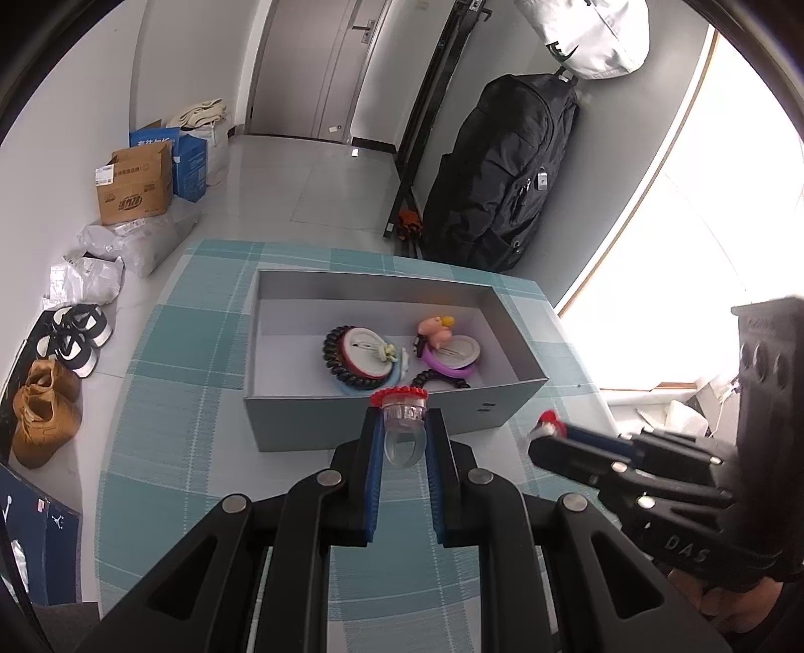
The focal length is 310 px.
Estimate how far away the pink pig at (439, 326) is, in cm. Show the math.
Physical span ~ 2.7 cm
Edge pixels: (426, 338), (451, 317)
Apparent span = sqrt((451 - 426)**2 + (338 - 317)**2) = 33 px
Depth = focal length * physical span / apparent span = 310 * 2.7 / 33 = 25.4 cm
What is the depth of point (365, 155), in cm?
195.6
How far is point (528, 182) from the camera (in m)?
0.43
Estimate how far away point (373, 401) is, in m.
0.12
